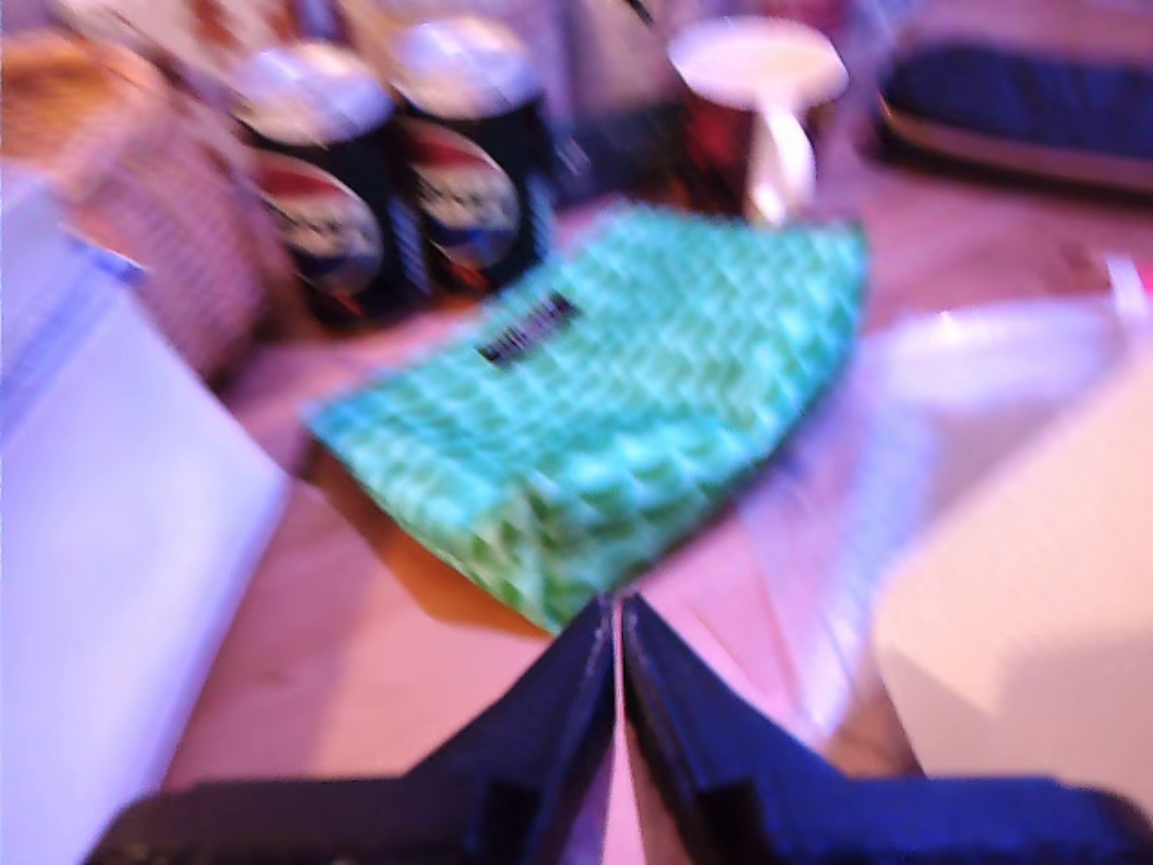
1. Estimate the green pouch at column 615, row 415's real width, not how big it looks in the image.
about 21.9 centimetres
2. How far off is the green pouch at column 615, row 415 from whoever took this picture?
about 32.7 centimetres
